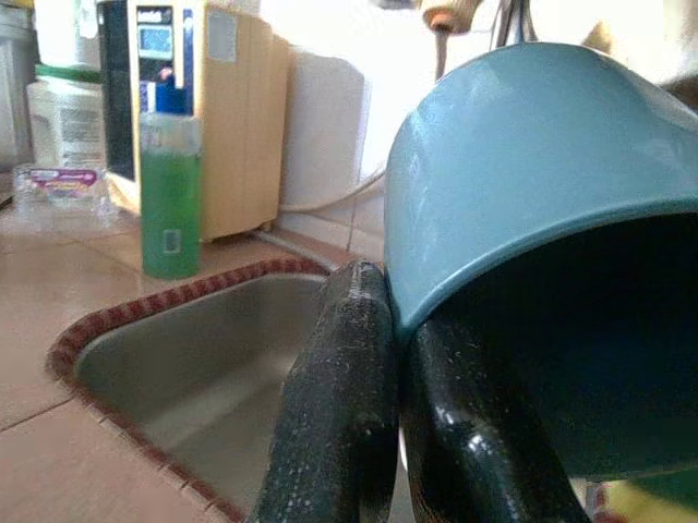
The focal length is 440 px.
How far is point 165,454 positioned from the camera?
255 mm

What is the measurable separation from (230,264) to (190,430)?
192mm

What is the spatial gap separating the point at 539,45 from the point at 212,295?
0.448 m

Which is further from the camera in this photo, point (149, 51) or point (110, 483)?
point (149, 51)

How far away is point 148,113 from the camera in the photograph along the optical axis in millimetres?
435

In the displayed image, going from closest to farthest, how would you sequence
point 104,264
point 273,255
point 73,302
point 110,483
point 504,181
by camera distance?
1. point 504,181
2. point 110,483
3. point 73,302
4. point 104,264
5. point 273,255

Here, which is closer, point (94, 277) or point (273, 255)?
point (94, 277)

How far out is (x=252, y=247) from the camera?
60.2 centimetres

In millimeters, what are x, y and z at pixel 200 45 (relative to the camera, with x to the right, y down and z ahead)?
(-158, -226, 470)

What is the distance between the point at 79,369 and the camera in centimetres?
33.9

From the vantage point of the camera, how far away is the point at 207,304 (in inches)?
18.95

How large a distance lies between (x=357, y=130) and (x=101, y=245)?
0.353m

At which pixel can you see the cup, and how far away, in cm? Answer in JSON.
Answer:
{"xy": [513, 175], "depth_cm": 6.2}

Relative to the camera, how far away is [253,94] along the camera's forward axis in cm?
54.9

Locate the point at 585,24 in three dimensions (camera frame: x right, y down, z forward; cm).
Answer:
(20.5, -20.2, 38.2)

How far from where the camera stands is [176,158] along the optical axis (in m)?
0.437

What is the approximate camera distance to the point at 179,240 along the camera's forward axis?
18.32 inches

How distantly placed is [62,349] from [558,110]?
0.381 metres
